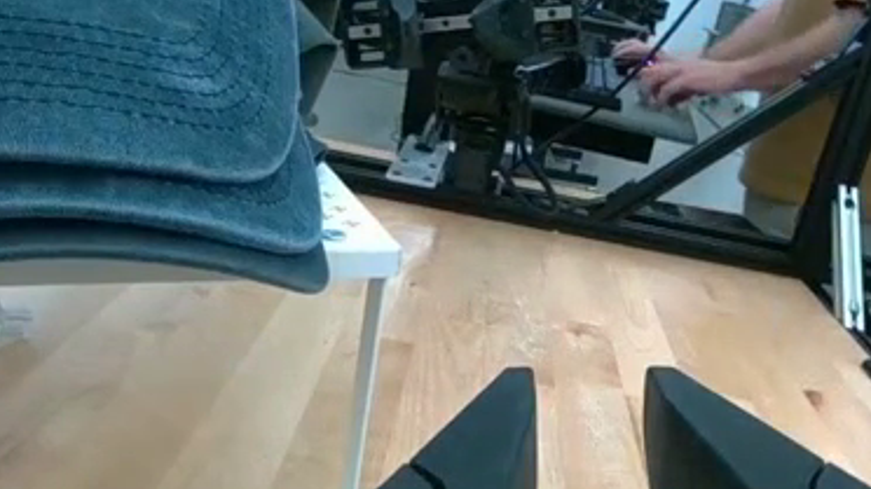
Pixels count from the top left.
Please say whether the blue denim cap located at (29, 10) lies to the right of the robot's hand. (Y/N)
N
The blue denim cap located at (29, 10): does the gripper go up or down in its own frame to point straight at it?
Up.
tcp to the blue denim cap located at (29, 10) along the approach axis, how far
Roughly 8.9 centimetres.
